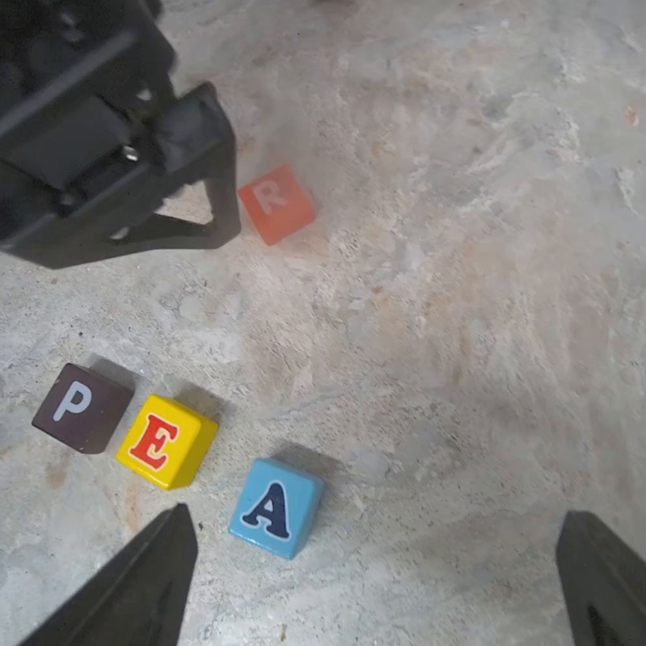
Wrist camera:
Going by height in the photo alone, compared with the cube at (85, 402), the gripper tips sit lower.
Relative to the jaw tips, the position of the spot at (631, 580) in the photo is lower.
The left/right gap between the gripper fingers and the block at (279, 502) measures 4.0 cm to the left.
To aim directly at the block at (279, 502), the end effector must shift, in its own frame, down.
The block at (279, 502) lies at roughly 17.9 cm from the camera.
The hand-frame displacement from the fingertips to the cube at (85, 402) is 13.7 cm to the left, 5.0 cm down and 9.4 cm forward.
